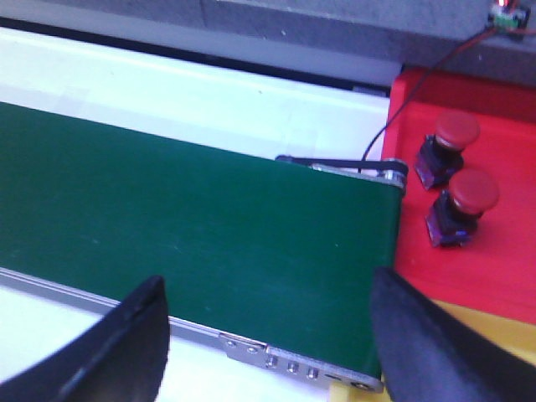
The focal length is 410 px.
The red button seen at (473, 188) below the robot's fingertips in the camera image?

No

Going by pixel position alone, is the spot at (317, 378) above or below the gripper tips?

Below

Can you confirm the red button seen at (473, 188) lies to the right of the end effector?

Yes

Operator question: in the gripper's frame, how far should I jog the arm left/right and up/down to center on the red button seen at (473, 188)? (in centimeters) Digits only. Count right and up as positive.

[16.2, -4.4]

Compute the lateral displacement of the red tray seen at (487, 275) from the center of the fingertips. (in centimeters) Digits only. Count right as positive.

19.4

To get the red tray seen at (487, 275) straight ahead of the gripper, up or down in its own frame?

down

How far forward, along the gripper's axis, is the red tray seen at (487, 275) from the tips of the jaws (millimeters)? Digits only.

225

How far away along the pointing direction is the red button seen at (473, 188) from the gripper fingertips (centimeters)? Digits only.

21.6

